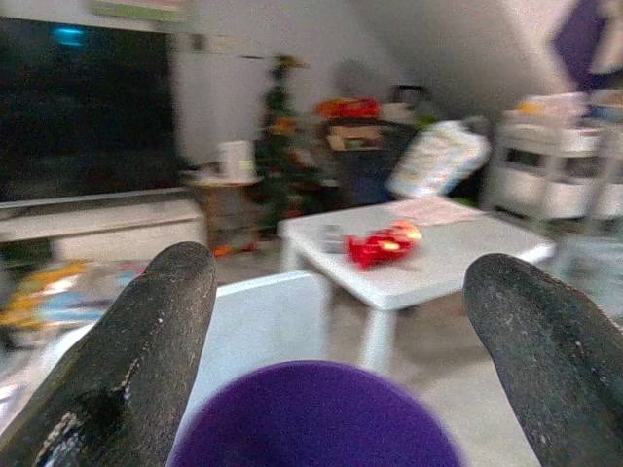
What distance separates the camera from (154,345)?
63 mm

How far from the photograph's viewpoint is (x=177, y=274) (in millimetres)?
80

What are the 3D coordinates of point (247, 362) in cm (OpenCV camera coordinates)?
(-9.3, 18.5, 56.4)

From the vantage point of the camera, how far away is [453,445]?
389 millimetres

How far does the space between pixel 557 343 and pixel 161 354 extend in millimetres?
68

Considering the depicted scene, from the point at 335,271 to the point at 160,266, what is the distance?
90.4 centimetres

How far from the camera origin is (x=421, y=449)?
1.384 ft

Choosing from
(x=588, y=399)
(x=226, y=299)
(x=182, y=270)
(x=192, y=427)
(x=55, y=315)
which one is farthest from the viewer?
(x=55, y=315)

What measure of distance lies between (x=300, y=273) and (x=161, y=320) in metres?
0.54

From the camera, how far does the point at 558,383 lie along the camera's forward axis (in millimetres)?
68

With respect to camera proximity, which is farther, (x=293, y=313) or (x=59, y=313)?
(x=59, y=313)

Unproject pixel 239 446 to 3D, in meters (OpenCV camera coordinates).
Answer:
(-0.085, 0.248, 0.458)

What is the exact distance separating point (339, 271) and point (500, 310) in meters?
0.89

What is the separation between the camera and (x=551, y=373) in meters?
0.07

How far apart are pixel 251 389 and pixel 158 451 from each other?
410 mm

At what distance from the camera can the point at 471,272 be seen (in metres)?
0.10

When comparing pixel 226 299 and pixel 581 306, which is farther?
pixel 226 299

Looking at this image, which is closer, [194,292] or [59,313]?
[194,292]

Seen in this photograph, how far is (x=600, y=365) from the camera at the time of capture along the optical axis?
62 mm

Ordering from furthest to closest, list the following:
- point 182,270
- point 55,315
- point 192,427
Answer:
point 55,315 → point 192,427 → point 182,270

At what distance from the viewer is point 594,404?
61 millimetres

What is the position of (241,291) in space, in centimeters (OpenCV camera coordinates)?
(-9.6, 8.0, 53.8)

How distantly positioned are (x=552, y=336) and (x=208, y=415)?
0.41 m
